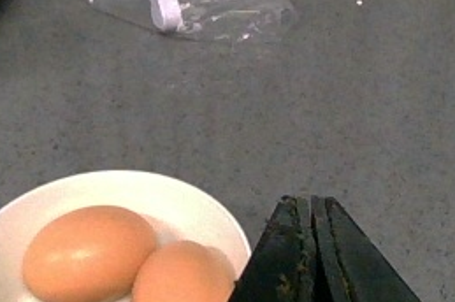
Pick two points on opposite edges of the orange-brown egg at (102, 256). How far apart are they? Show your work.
True size ≈ 5.2 cm
Edge pixels: (25, 256), (146, 256)
Size in pixels = 146 − 25 = 121 px
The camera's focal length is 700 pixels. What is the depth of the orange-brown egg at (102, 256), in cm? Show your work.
Depth = focal length × true size / size in pixels = 700 × 5.2 / 121 = 30.1 cm
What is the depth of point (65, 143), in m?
0.42
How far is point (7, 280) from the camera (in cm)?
30.0
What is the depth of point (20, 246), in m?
0.30
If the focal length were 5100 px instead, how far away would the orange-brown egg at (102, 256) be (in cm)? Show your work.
Depth = focal length × true size / size in pixels = 5100 × 5.2 / 121 = 219.2 cm
